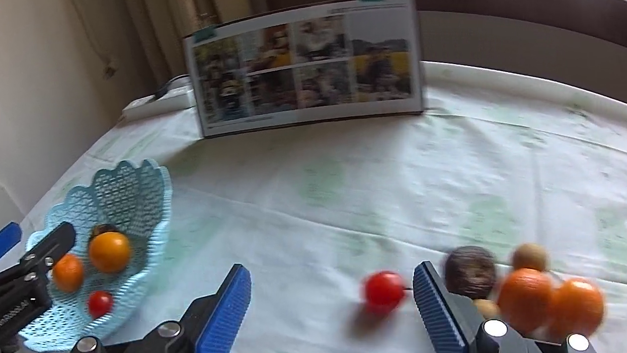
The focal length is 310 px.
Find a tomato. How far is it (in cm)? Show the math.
Position in the image: (385, 290)
Edges: (363, 292), (405, 292)
Size in the image = 405 - 363 = 42 px
Physical size ≈ 2.5 cm
Distance from the camera = focal length × physical size / size in the image = 310 × 2.5 / 42 = 18.5 cm
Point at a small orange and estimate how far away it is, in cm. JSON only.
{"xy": [110, 250], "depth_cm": 21.7}
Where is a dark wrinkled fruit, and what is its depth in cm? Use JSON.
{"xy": [471, 274], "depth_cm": 16.8}
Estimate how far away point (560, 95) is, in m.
0.320
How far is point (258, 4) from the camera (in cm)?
72.9
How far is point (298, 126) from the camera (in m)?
0.370
